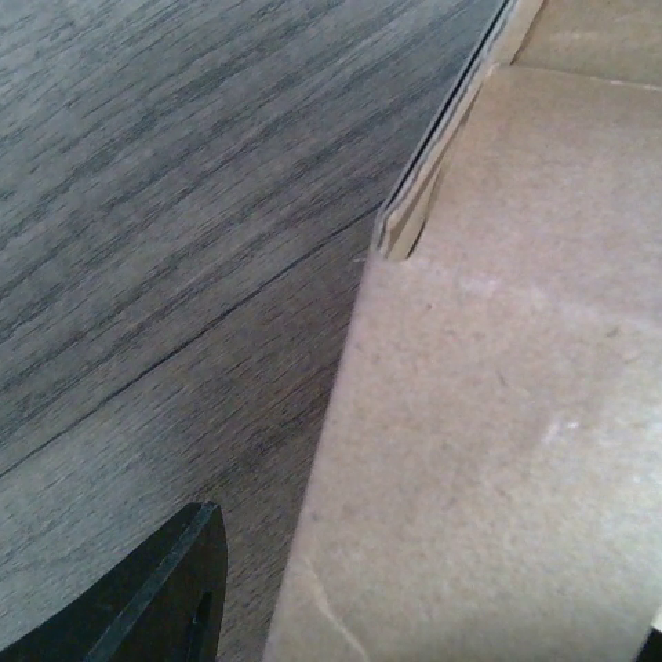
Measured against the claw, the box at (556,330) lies right.
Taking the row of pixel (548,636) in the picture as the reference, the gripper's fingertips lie above it.
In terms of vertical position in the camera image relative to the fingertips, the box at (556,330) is further up.
